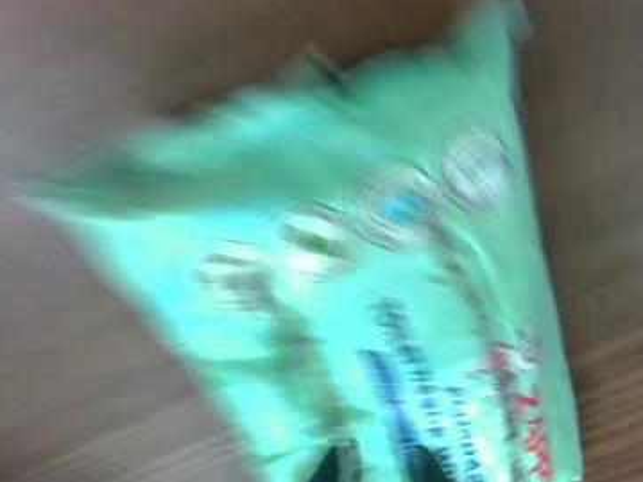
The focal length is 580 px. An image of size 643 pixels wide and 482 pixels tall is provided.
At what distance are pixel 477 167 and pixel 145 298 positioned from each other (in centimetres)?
8.2

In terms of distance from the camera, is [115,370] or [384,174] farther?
[115,370]

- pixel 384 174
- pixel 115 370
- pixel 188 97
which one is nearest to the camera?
pixel 384 174

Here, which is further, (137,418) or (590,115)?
(137,418)

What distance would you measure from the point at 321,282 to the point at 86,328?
70mm

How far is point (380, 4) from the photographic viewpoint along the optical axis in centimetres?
11.2

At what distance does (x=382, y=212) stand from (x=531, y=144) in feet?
0.14

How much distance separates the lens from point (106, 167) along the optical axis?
123mm

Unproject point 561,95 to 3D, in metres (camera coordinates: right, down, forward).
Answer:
(0.049, -0.030, 0.116)

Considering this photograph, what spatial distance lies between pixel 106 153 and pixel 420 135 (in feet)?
0.22

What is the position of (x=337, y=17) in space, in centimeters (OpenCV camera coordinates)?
(0.3, -4.3, 11.3)

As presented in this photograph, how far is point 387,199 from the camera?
9.8 cm

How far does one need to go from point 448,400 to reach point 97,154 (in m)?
0.09

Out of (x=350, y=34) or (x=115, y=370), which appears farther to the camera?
(x=115, y=370)

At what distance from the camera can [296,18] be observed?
0.11 m

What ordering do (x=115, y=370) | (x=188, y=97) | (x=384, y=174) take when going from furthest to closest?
(x=115, y=370) > (x=188, y=97) > (x=384, y=174)

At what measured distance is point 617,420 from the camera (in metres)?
0.15

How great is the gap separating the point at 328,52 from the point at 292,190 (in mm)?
33

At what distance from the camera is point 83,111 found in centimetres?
12.4

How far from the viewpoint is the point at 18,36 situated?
11.9cm

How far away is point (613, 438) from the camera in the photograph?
5.86 inches

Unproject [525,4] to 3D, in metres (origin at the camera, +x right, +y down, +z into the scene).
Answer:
(0.040, -0.046, 0.110)

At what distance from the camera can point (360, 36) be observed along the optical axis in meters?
0.11
